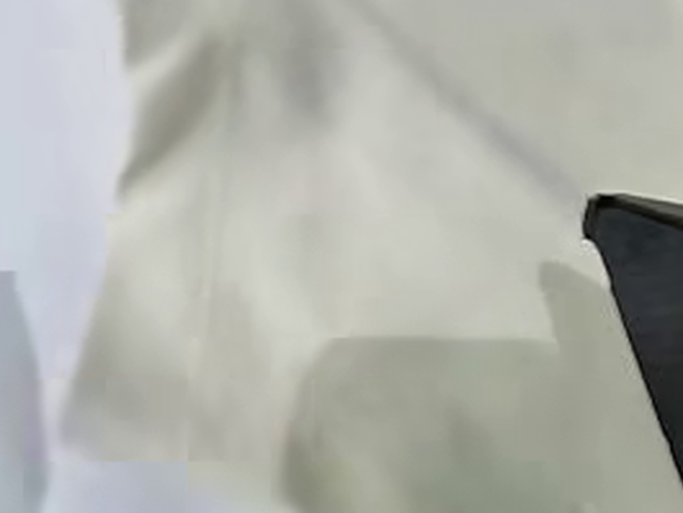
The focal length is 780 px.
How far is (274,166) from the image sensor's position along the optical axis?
142 millimetres

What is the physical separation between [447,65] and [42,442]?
0.103 metres

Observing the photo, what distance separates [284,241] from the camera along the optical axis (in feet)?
0.454

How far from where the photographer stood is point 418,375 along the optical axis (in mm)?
135

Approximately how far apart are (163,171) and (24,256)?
2.9 centimetres

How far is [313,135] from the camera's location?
0.477 ft

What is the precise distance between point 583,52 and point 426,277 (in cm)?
6.4

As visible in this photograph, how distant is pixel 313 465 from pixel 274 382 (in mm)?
14

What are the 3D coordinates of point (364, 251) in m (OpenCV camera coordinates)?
(0.004, -0.001, 0.140)

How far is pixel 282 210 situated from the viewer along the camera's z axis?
140mm

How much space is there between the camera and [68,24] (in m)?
0.144

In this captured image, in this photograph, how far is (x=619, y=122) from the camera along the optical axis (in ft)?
0.534

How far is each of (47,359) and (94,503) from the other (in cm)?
2.4

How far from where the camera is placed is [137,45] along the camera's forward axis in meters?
0.146

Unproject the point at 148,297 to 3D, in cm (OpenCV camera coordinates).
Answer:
(-3.3, 0.7, 13.1)

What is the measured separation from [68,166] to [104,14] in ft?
0.109

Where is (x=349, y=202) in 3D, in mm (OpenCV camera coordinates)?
(1, -10, 142)

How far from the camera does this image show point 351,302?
0.448 ft
